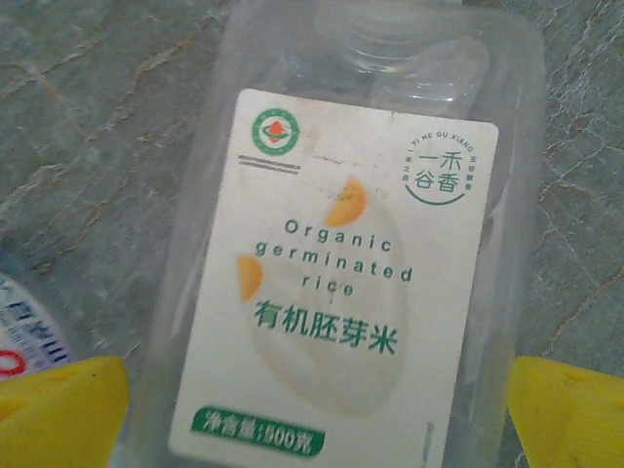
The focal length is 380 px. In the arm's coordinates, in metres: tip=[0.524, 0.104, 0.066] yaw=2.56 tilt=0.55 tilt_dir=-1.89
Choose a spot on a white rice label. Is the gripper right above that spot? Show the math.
White rice label: at (340, 262)
Going straight down, the gripper lands at: (317, 374)
Gap right in the image ≈ 0.007 m
Gap up in the image ≈ 0.027 m
Image right, in the arm's axes = (cos(yaw), sin(yaw)) = (cos(2.56), sin(2.56)) = (-0.836, 0.549)
Image up, in the arm's axes = (-sin(yaw), cos(yaw)) = (-0.549, -0.836)
Move = gap right × image right + gap up × image up = 0.007 × (-0.836, 0.549) + 0.027 × (-0.549, -0.836) = (-0.021, -0.019) m
New position = tip + move = (0.524, 0.104) + (-0.021, -0.019) = (0.503, 0.085) m
Length of the move = √((-0.021)² + (-0.019)²) = 0.028 m
Lined up (within 0.02 m)? 0.028 ≥ 0.02, so no
